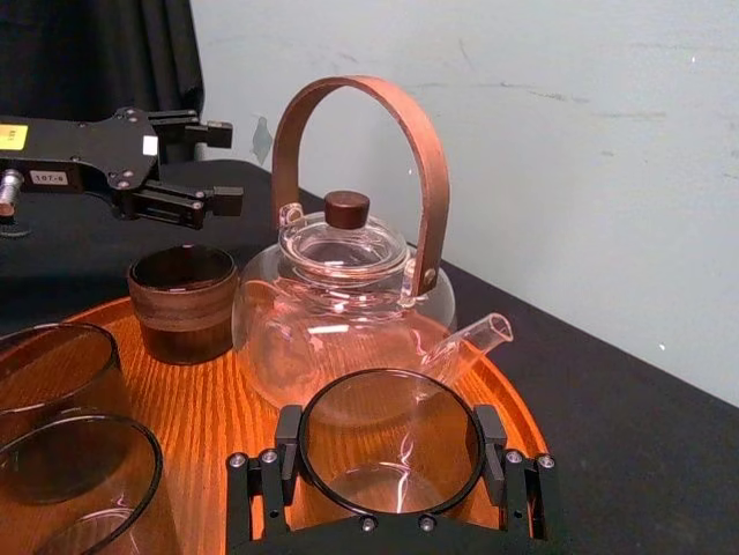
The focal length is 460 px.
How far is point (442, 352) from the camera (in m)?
0.249
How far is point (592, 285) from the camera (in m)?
0.387
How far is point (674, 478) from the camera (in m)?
0.258
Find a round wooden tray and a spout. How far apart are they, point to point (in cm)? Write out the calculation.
Round wooden tray: pixel (201, 409), depth ≈ 27.8 cm
Spout: pixel (453, 357), depth ≈ 24.8 cm
Gap in the image plane ≈ 15.3 cm
Depth gap = 27.8 − 24.8 = 3.0 cm
Straight-line distance = √(gap in the image plane² + depth gap²) = √(15.3² + 3.0²) = 15.6 cm
